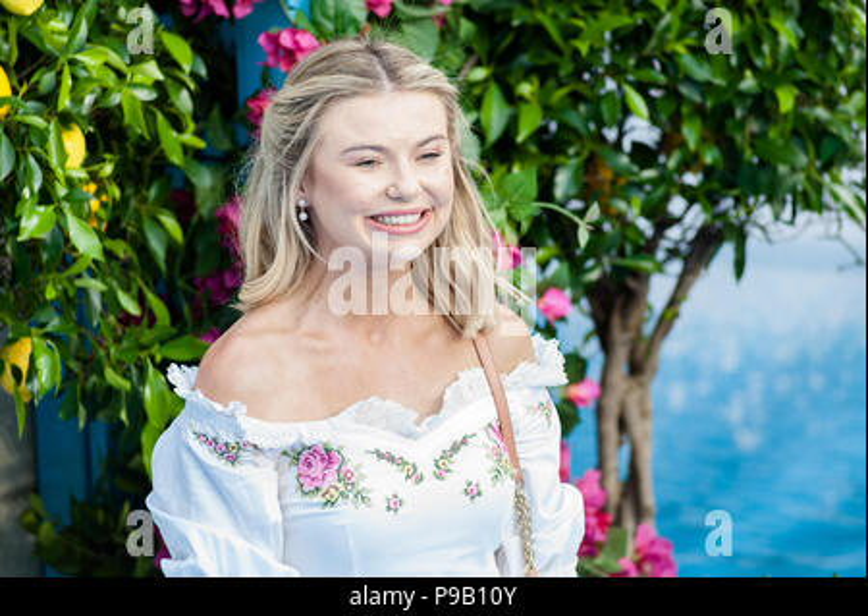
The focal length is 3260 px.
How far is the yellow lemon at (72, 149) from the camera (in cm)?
319.6
